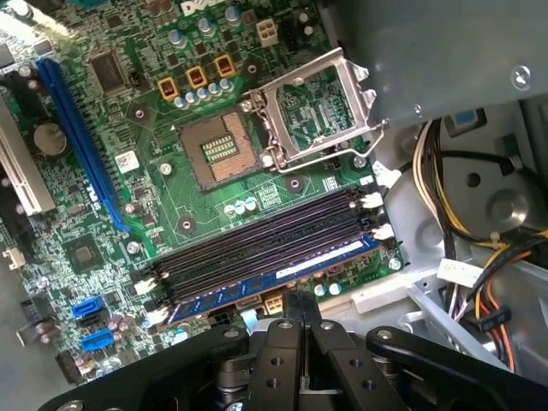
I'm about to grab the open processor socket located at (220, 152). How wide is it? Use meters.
0.039 m

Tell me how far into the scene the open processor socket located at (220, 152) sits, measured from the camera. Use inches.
8.4 in

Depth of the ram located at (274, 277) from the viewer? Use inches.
7.9 in

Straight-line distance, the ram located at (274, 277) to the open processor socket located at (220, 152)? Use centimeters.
8.4 cm

